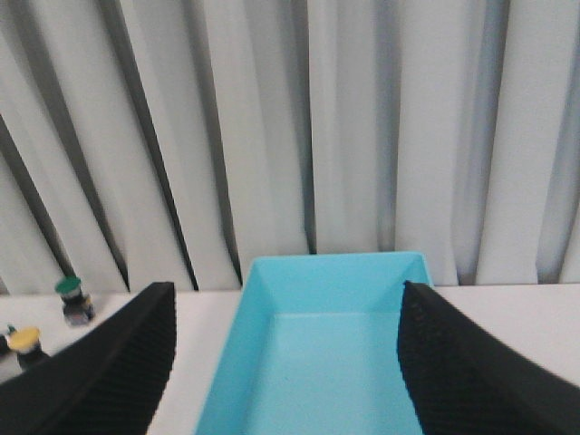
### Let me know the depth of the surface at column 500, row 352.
Roughly 8.1 centimetres.

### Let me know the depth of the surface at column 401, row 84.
Roughly 54.2 centimetres.

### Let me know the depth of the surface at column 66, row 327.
Roughly 70.1 centimetres.

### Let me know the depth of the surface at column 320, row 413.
Roughly 50.8 centimetres.

